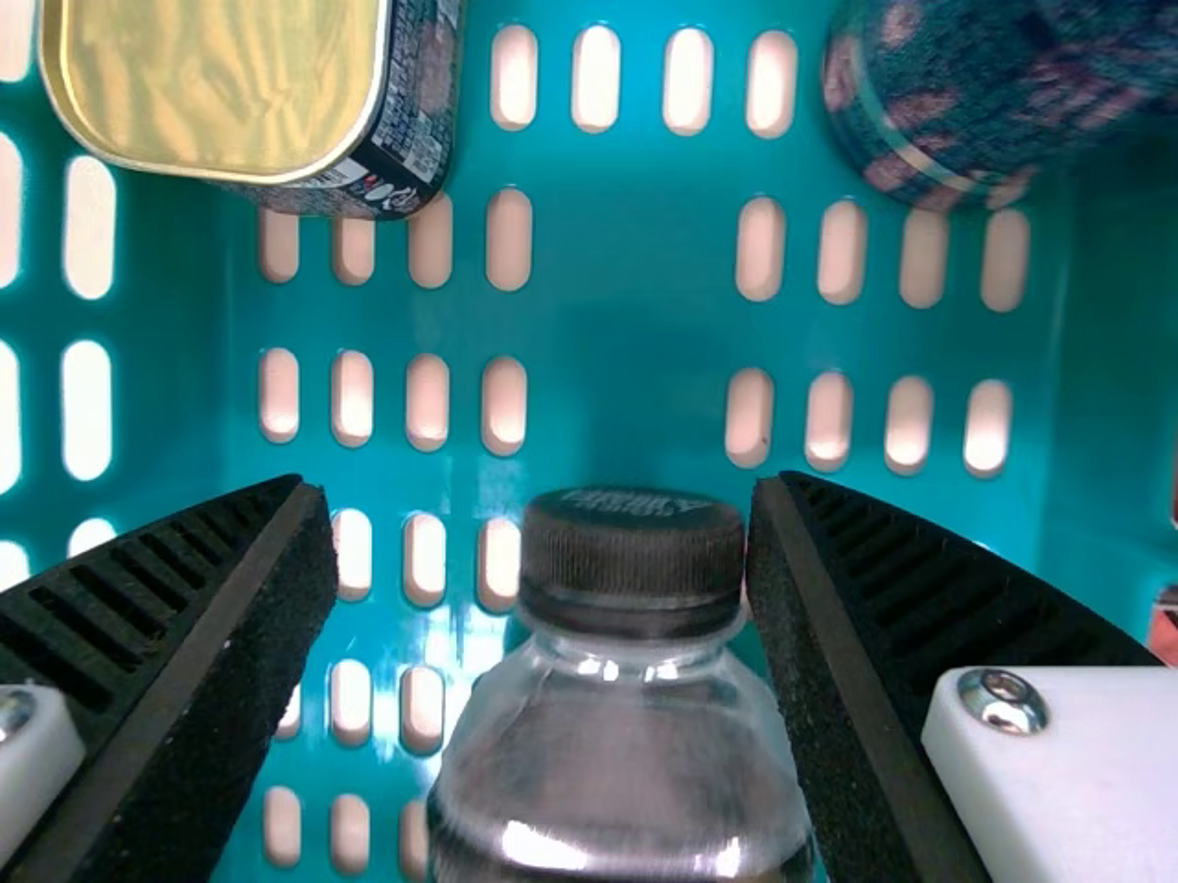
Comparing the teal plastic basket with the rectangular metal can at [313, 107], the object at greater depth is the teal plastic basket.
